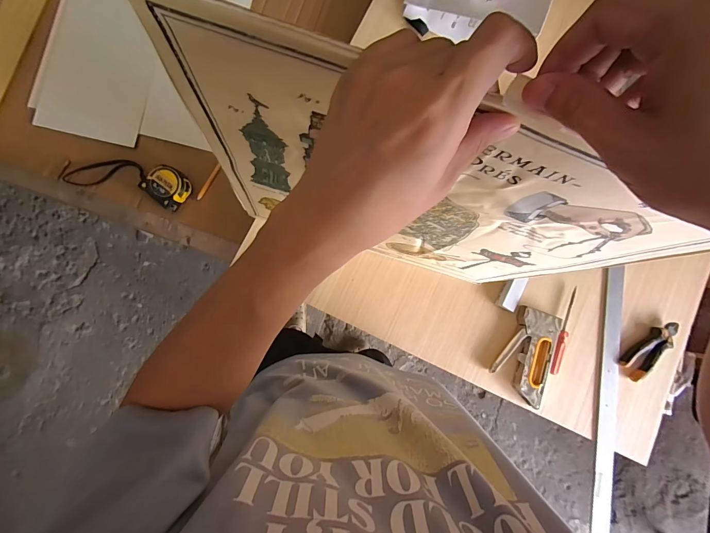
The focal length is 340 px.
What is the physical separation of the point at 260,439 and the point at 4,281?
1.527 meters

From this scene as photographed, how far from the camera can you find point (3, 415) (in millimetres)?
1228

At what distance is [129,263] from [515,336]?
137.1 cm

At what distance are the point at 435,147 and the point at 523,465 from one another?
1.759m

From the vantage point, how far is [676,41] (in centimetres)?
12.4

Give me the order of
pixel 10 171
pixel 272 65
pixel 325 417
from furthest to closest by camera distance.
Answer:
pixel 10 171
pixel 325 417
pixel 272 65

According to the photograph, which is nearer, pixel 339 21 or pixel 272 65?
pixel 272 65

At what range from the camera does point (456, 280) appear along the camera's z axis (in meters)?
0.645

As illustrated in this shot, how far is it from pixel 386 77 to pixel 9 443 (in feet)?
6.071

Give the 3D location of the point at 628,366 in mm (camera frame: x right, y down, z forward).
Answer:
(550, 201, 683)

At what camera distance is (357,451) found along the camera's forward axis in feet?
1.054

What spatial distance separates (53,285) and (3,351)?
280 millimetres

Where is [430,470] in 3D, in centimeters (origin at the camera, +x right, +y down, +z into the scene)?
(7.1, 19.2, 31.9)

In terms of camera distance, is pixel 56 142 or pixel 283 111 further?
pixel 56 142

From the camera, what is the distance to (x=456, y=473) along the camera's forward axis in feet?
0.980

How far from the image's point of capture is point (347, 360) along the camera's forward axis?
545 millimetres

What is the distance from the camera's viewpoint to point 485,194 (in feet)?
0.956

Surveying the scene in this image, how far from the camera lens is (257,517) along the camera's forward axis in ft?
0.721

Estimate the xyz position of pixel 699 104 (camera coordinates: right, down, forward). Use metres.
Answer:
(0.125, -0.059, 0.123)

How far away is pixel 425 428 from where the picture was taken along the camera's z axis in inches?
13.64

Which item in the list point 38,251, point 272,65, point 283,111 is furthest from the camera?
point 38,251

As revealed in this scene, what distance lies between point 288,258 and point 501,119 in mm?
142

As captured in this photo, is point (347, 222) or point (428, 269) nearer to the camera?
point (347, 222)
